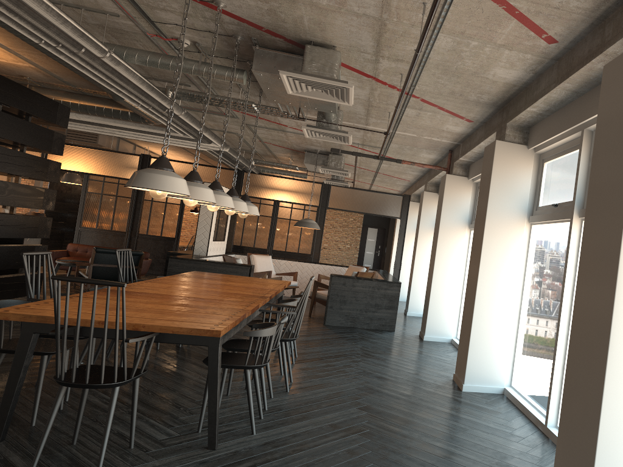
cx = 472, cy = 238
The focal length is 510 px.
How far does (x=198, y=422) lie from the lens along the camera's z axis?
357 centimetres

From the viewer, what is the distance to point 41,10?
3486 mm

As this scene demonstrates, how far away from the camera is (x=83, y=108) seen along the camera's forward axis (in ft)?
23.8

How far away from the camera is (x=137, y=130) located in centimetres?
810

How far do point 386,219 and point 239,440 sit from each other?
16.8 m

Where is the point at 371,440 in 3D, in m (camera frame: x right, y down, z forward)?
(-0.72, 1.45, 3.64)

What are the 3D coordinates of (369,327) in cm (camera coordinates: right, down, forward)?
(-169, 147, 839)

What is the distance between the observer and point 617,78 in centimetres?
292

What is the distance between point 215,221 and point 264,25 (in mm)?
5847

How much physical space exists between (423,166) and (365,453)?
5433 mm

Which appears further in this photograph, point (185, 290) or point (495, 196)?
point (495, 196)

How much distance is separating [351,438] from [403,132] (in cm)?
492

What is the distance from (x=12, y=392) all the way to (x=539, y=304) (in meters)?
3.93

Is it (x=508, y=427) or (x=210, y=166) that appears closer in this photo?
(x=508, y=427)

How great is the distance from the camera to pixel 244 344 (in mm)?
4104

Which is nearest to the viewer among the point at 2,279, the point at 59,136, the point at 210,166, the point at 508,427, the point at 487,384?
the point at 508,427

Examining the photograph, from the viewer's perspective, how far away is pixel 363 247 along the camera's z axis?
19614 millimetres

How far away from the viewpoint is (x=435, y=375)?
5808mm

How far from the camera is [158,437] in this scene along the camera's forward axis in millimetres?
3236

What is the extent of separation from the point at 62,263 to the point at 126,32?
642cm

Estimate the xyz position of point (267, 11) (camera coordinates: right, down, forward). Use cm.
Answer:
(-161, -178, 396)

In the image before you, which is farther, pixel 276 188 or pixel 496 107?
pixel 276 188

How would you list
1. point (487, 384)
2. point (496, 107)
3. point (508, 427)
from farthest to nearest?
point (496, 107) > point (487, 384) > point (508, 427)
